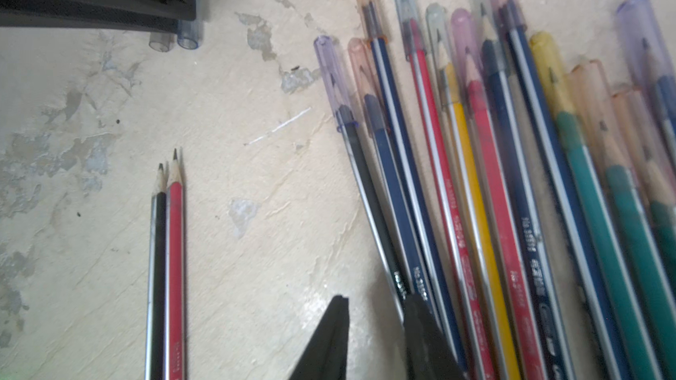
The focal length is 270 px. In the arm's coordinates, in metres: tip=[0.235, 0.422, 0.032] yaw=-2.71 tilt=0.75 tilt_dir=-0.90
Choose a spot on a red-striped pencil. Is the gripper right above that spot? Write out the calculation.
Red-striped pencil: at (176, 255)
Where the gripper would land: (387, 304)
Gap right in the picture: about -0.106 m
Gap up in the picture: about 0.016 m
Picture right, in the arm's axes = (cos(yaw), sin(yaw)) = (cos(-2.71), sin(-2.71)) = (-0.908, -0.418)
Picture up, in the arm's axes = (-sin(yaw), cos(yaw)) = (0.418, -0.908)
Move = gap right * picture right + gap up * picture up = -0.106 * (-0.908, -0.418) + 0.016 * (0.418, -0.908) = (0.103, 0.030) m
Goal = tip + move = (0.235, 0.422) + (0.103, 0.030) = (0.338, 0.452) m
Distance to move = sqrt(0.103^2 + 0.030^2) = 0.107 m
Lined up (within 0.02 m)? 0.107 >= 0.02, so no
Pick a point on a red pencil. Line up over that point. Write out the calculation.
Red pencil: at (527, 336)
Where the gripper would land: (387, 304)
Gap right in the picture: about 0.051 m
Gap up in the picture: about -0.005 m
Picture right, in the arm's axes = (cos(yaw), sin(yaw)) = (cos(-2.71), sin(-2.71)) = (-0.908, -0.418)
Picture up, in the arm's axes = (-sin(yaw), cos(yaw)) = (0.418, -0.908)
Move = gap right * picture right + gap up * picture up = 0.051 * (-0.908, -0.418) + (-0.005) * (0.418, -0.908) = (-0.048, -0.017) m
Goal = tip + move = (0.235, 0.422) + (-0.048, -0.017) = (0.187, 0.405) m
Distance to move = sqrt((-0.048)^2 + (-0.017)^2) = 0.051 m
Already lined up (within 0.02 m)? 0.051 >= 0.02, so no
